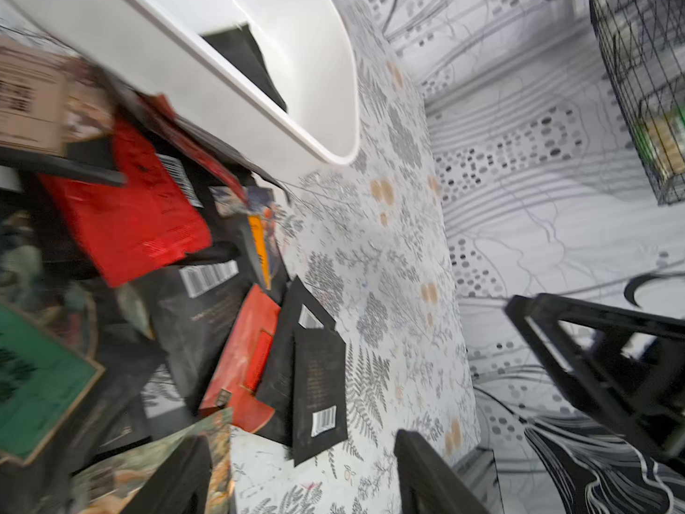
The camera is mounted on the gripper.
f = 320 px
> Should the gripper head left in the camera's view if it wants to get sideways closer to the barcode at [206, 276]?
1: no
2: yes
2
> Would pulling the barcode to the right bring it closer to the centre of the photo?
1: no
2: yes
2
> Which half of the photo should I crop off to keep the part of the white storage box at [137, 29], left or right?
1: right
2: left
1
